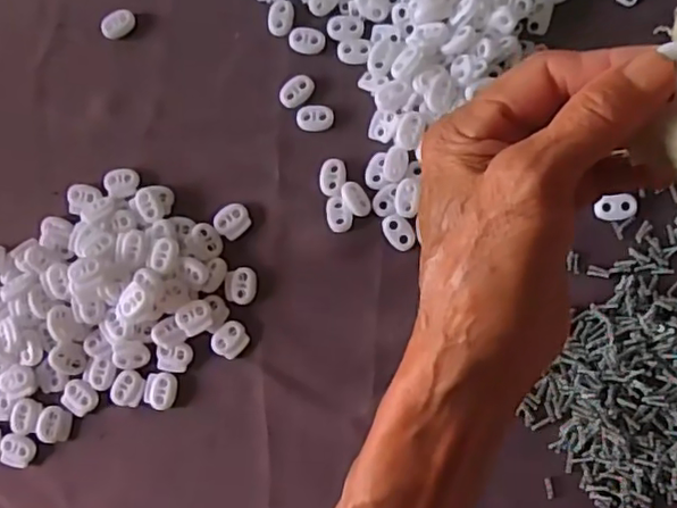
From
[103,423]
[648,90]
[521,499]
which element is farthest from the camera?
[103,423]

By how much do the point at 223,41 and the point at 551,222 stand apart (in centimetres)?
29.5

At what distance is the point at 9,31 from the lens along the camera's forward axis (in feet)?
1.45

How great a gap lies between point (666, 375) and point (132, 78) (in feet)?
1.21

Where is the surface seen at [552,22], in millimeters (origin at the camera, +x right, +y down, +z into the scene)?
(127, -138, 392)

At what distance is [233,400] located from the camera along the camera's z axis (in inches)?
15.42

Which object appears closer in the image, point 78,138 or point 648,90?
point 648,90

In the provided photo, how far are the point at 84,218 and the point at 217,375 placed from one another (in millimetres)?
126

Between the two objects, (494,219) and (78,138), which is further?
(78,138)

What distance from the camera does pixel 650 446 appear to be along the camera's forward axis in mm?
351

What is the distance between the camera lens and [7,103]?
436 millimetres

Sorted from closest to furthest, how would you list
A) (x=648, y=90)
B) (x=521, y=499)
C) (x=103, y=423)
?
(x=648, y=90) < (x=521, y=499) < (x=103, y=423)

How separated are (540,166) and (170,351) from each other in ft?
0.90

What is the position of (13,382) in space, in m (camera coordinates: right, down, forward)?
(-0.199, 0.078, 0.402)

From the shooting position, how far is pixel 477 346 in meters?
0.20

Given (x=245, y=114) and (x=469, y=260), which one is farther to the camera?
(x=245, y=114)

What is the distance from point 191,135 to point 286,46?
82mm

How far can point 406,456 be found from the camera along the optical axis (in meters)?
0.23

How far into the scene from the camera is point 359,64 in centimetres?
40.4

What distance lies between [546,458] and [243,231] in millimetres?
221

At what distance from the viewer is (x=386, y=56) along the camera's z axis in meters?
0.39

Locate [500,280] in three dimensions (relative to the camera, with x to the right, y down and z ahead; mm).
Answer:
(49, 8, 196)

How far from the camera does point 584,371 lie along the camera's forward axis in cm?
36.2
